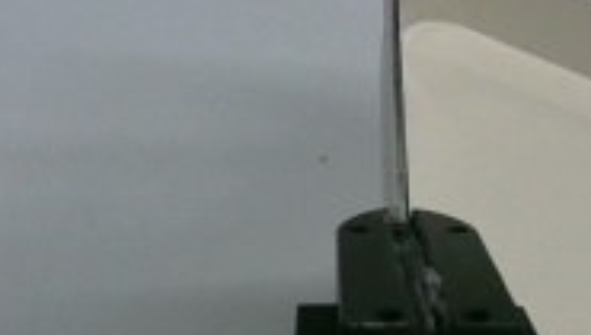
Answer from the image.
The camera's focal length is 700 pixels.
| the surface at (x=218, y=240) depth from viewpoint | 21.3 centimeters |
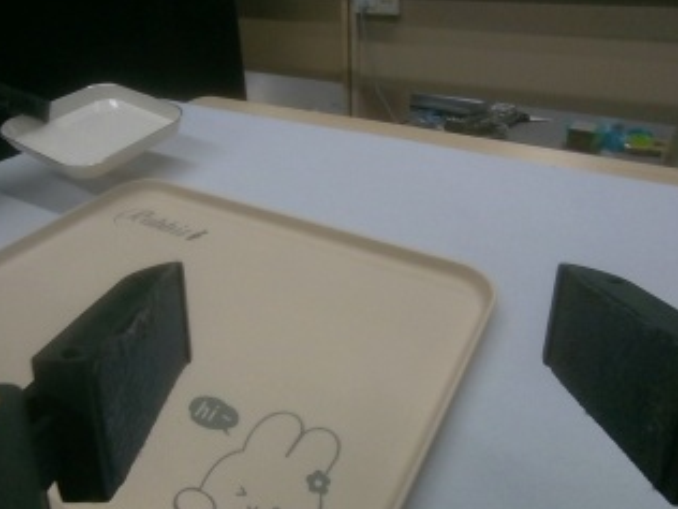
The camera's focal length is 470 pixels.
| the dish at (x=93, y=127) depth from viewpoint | 52.4 centimeters |
